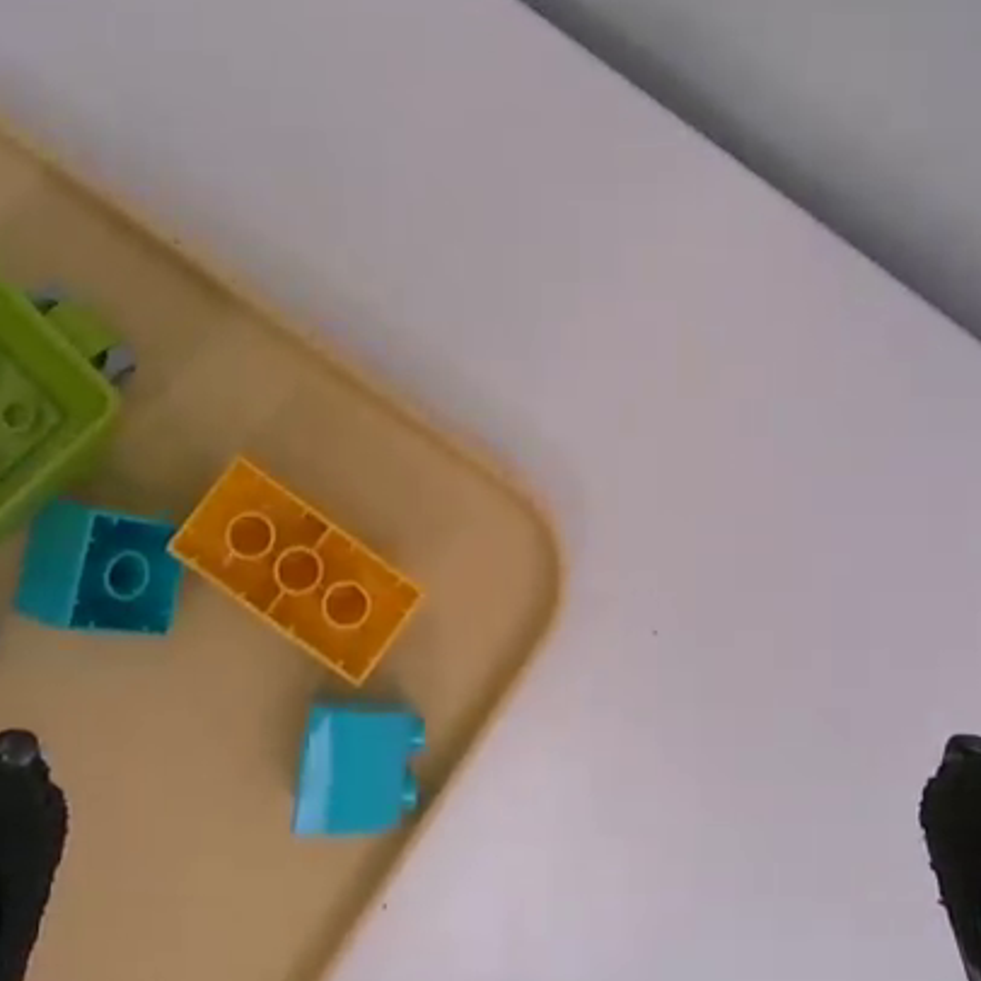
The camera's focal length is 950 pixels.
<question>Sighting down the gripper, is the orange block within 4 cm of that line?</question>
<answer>No</answer>
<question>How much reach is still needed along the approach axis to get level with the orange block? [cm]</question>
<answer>15.0</answer>
